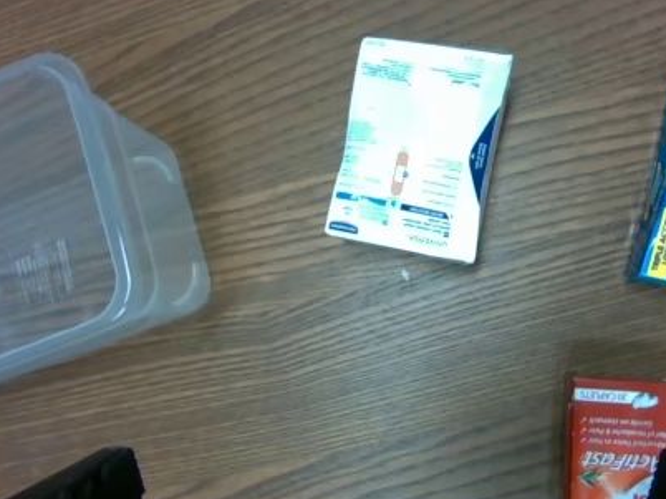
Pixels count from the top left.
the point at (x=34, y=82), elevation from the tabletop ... 9 cm
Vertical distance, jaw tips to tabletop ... 22 cm
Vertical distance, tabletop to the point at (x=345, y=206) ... 4 cm
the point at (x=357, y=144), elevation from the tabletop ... 4 cm
